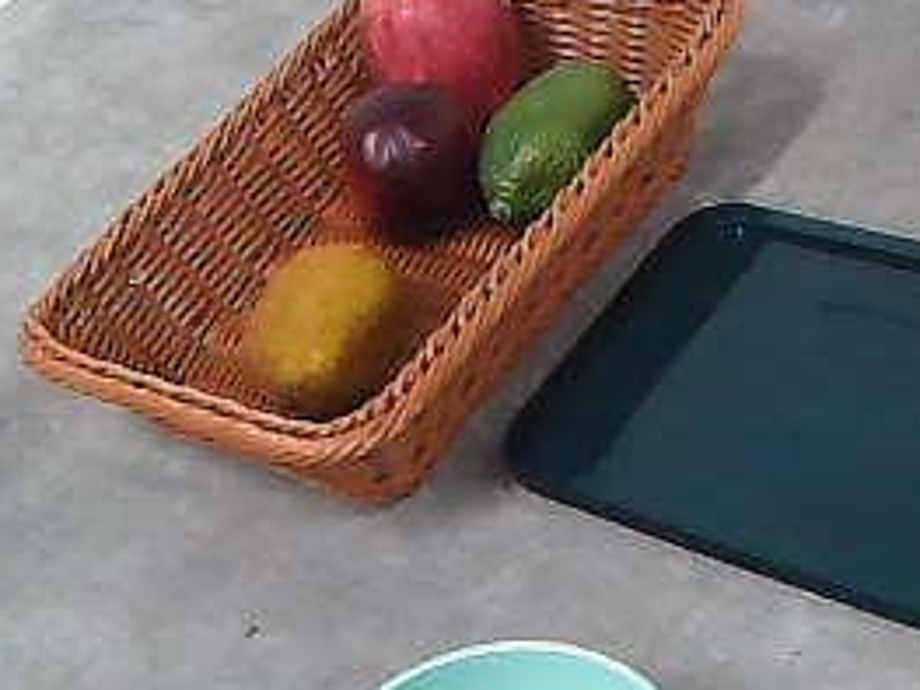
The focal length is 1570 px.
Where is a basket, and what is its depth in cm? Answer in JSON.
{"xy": [141, 316], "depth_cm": 65.4}
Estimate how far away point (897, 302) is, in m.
0.589
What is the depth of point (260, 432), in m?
0.546
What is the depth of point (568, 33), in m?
0.696
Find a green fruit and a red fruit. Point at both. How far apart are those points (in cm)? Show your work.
Green fruit: pixel (540, 141), depth ≈ 61.8 cm
Red fruit: pixel (439, 22), depth ≈ 66.0 cm
Difference across the image ≈ 7.3 cm
Depth difference = 66.0 − 61.8 = 4.2 cm
Distance = √(difference across the image² + depth difference²) = √(7.3² + 4.2²) = 8.4 cm
